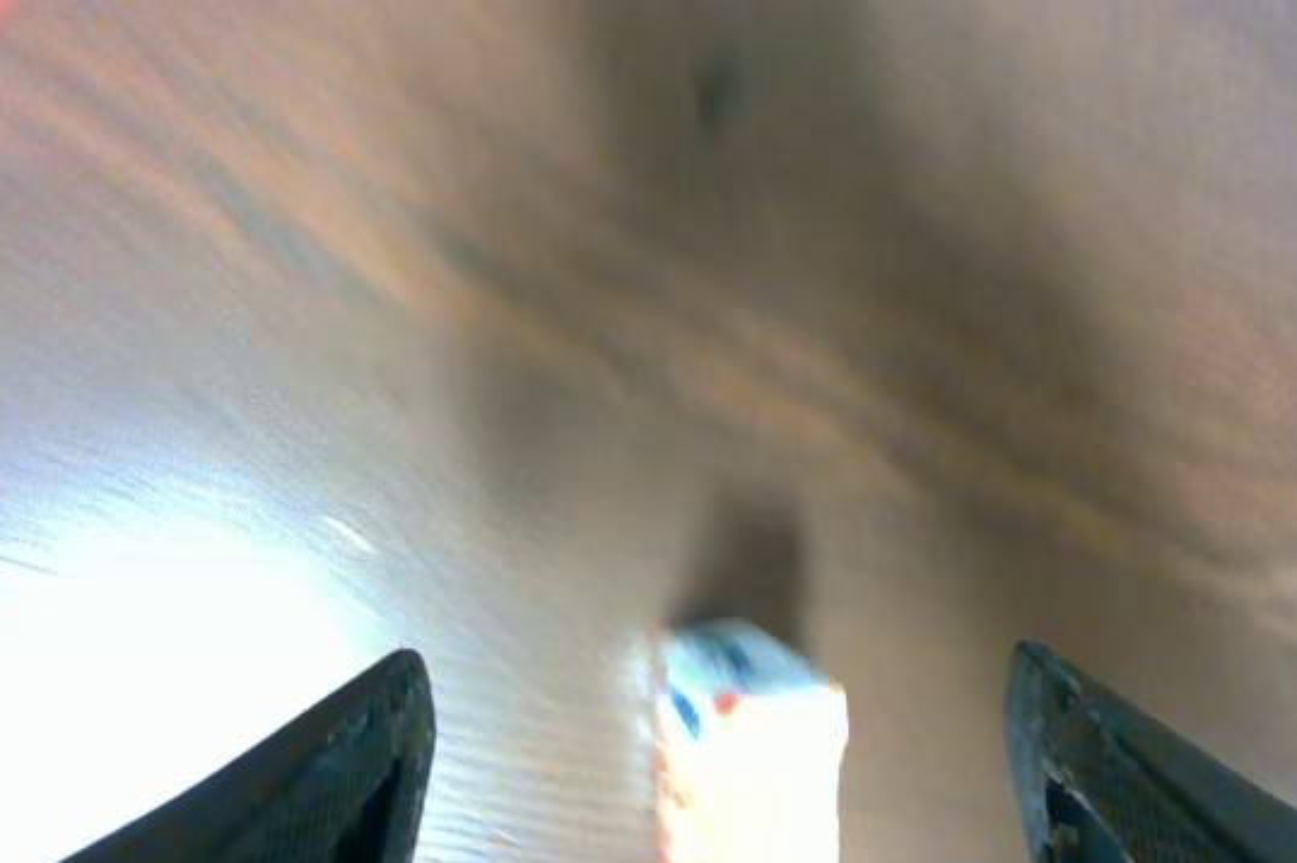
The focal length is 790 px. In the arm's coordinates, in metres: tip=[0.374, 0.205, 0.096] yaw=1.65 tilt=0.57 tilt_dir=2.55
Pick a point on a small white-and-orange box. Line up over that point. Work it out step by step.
Small white-and-orange box: at (750, 738)
Where the gripper would land: (549, 573)
Gap right in the picture ≈ 0.032 m
Gap up in the picture ≈ -0.027 m
Picture right, in the arm's axes = (cos(yaw), sin(yaw)) = (cos(1.65), sin(1.65)) = (-0.079, 0.997)
Picture up, in the arm's axes = (-sin(yaw), cos(yaw)) = (-0.997, -0.079)
Move = gap right · picture right + gap up · picture up = 0.032 · (-0.079, 0.997) + (-0.027) · (-0.997, -0.079) = (0.024, 0.034) m
New position = tip + move = (0.374, 0.205) + (0.024, 0.034) = (0.398, 0.239) m
Length of the move = √(0.024² + 0.034²) = 0.042 m
Lined up before the move (within 0.02 m)? 0.042 ≥ 0.02, so no
